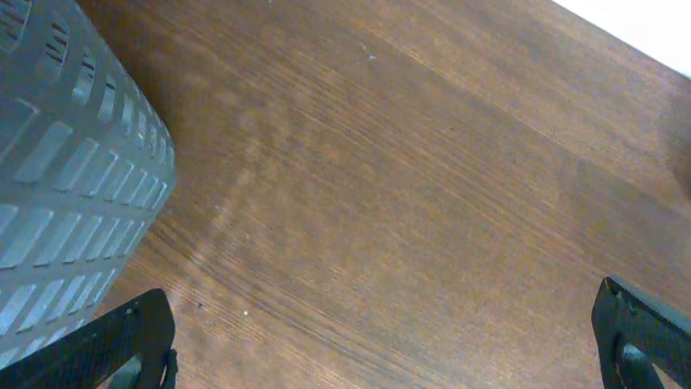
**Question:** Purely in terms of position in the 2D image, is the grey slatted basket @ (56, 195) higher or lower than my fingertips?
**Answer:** Higher.

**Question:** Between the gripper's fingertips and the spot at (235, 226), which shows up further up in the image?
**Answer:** The spot at (235, 226).

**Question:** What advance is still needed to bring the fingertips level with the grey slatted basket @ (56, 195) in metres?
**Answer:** 0.083 meters.

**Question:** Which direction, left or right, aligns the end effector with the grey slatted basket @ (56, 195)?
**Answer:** Left.

